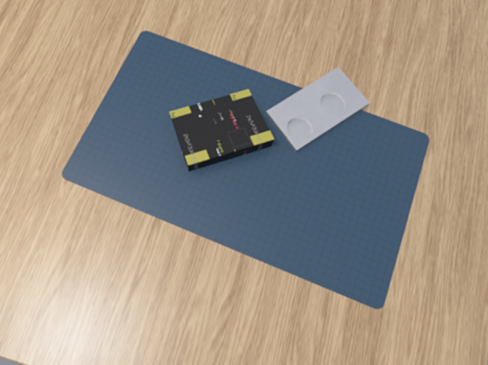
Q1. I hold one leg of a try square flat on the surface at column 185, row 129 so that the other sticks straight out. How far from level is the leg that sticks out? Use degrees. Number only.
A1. 74

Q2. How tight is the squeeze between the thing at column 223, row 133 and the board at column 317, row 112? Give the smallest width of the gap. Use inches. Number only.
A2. 0.4

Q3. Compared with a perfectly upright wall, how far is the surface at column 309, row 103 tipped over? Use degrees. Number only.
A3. 90

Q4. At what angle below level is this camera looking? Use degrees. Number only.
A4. 72

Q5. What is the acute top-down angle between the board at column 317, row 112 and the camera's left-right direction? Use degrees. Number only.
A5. 35

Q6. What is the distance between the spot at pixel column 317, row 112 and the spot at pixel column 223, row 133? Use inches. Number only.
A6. 5.4

